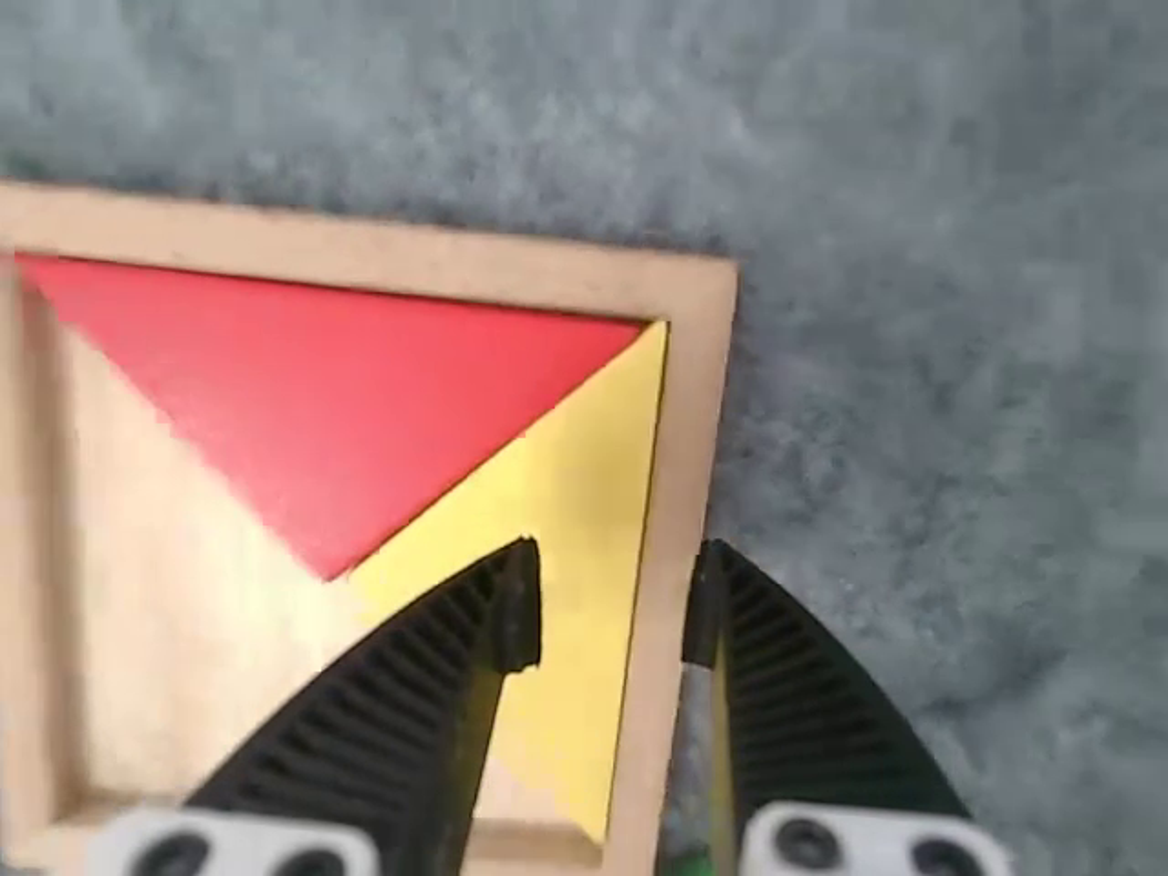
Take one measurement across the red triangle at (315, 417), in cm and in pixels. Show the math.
True size ≈ 4.4 cm
Edge pixels: (300, 556), (329, 289)
Size in pixels = √((329 − 300)² + (556 − 289)²) = 269 px
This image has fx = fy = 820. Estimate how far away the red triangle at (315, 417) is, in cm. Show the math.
Depth = focal length × true size ÷ size in pixels = 820 × 4.4 ÷ 269 = 13.4 cm
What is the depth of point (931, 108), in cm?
13.0
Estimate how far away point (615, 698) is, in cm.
14.4
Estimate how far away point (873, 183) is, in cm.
13.2
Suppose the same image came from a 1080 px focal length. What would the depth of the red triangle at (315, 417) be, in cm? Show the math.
Depth = focal length × true size ÷ size in pixels = 1080 × 4.4 ÷ 269 = 17.7 cm
